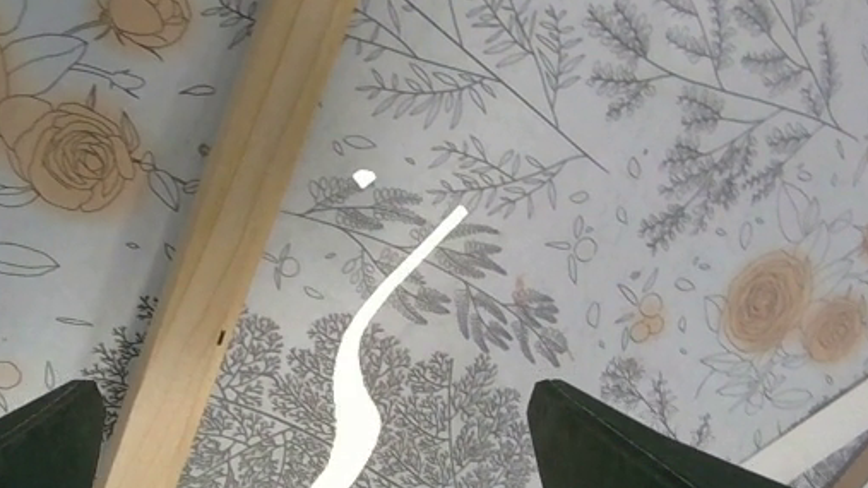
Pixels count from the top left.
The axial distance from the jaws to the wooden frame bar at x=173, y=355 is 33 millimeters.
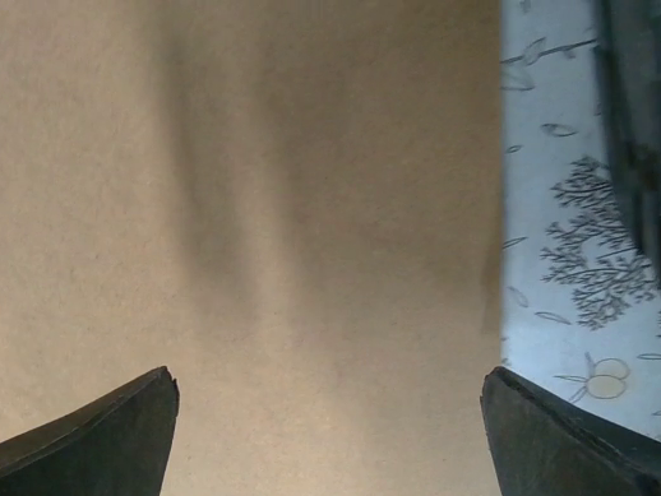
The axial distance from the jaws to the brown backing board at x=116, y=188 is 58 millimeters.
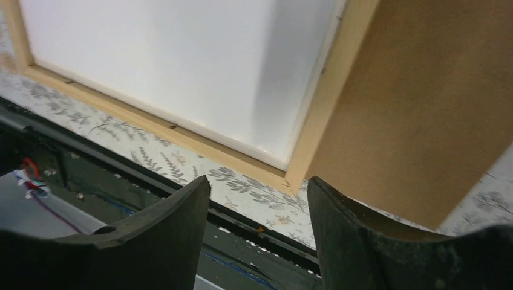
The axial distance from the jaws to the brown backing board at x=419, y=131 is 44 millimeters.
